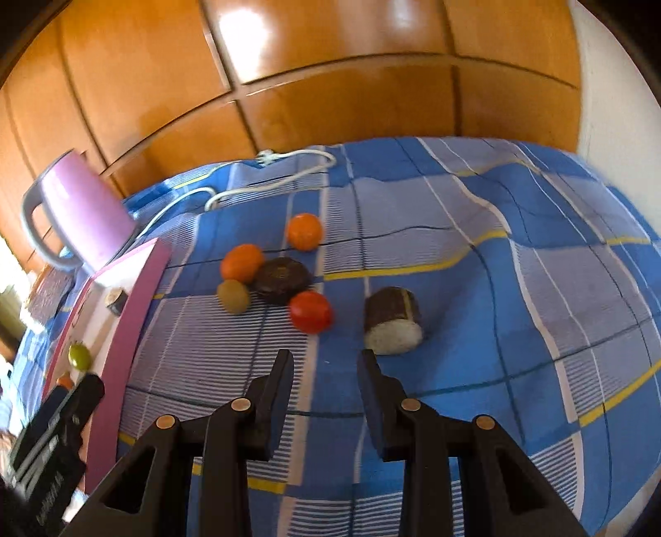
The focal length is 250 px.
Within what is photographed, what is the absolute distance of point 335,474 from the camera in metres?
0.108

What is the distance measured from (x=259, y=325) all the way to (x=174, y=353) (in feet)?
0.273

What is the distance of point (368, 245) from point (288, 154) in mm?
278

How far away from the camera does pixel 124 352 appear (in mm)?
177

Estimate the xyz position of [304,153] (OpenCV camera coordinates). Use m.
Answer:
(-0.034, -0.222, 0.380)

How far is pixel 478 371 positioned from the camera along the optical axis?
0.125 metres

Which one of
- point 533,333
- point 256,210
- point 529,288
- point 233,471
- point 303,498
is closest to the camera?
point 233,471

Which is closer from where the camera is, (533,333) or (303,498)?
(303,498)

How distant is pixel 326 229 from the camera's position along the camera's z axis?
0.255 meters

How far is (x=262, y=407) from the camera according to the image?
3.13 inches

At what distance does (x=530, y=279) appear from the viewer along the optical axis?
158mm

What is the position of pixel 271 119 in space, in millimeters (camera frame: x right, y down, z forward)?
(-98, -308, 386)

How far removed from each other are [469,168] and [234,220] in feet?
1.071

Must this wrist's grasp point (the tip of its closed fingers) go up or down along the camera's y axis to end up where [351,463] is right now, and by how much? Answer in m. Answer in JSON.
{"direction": "down", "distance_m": 0.056}

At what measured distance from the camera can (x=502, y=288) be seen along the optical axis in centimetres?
15.6

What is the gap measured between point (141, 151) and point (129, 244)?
0.755 ft

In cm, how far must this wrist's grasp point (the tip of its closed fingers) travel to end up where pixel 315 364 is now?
3.3

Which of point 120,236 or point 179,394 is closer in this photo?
point 179,394

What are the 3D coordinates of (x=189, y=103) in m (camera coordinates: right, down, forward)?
(-0.258, -0.352, 0.338)

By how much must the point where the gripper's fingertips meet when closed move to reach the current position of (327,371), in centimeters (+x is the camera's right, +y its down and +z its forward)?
(0.1, 1.6, 2.4)

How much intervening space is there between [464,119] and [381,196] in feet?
1.023

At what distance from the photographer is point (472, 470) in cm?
5.1

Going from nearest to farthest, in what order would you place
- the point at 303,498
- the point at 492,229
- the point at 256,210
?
the point at 303,498 < the point at 492,229 < the point at 256,210

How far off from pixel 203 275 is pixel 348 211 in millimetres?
172

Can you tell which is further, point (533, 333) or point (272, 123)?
point (272, 123)

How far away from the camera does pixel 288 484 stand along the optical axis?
0.352 ft

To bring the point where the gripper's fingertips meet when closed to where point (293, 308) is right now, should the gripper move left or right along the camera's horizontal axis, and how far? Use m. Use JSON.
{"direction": "left", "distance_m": 0.022}
